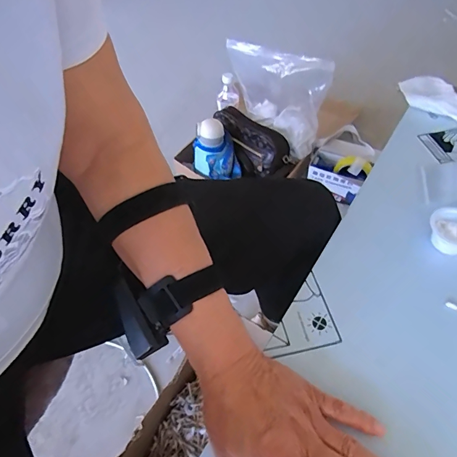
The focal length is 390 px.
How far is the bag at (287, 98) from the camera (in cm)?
105.8
